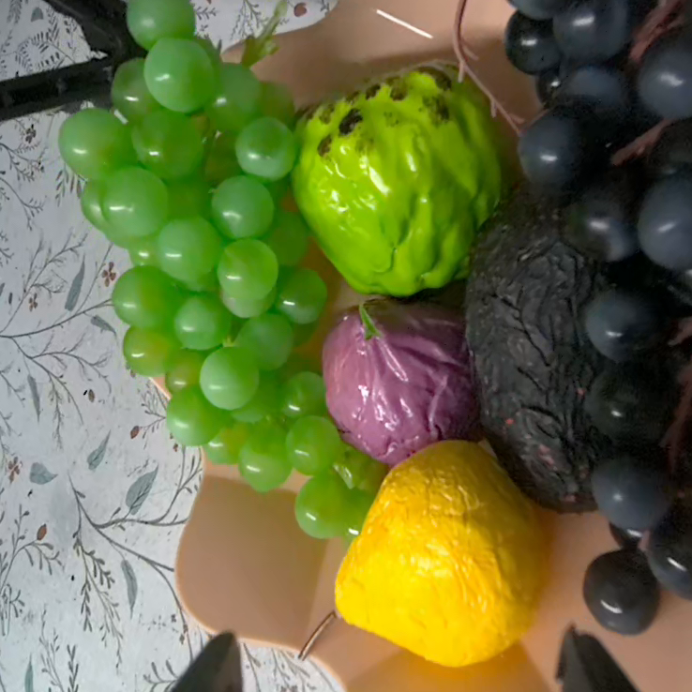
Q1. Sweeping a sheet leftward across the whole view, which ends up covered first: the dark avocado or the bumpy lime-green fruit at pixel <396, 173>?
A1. The dark avocado.

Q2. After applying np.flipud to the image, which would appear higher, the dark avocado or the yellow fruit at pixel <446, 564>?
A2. The yellow fruit.

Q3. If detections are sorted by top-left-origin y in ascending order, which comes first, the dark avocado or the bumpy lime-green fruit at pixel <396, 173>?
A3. The bumpy lime-green fruit.

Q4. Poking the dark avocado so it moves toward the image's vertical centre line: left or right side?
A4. Right.

